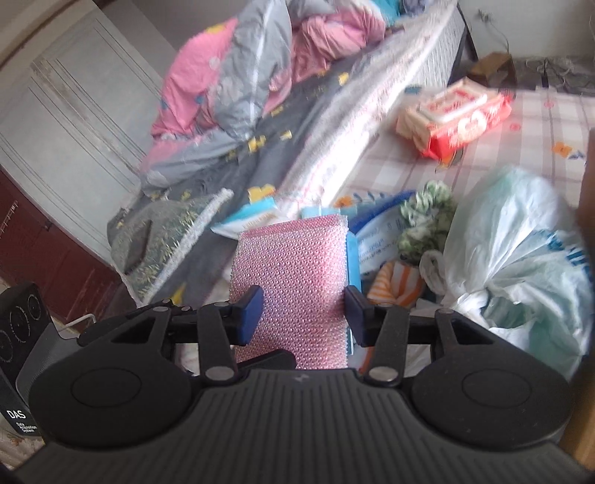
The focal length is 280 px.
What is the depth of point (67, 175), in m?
2.177
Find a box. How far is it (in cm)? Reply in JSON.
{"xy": [437, 138], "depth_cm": 35.5}
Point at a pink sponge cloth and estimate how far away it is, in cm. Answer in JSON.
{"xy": [298, 259], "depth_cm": 14.2}
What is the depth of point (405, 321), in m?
0.080
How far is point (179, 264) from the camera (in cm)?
56.0
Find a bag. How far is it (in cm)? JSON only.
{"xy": [517, 271], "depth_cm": 14.5}
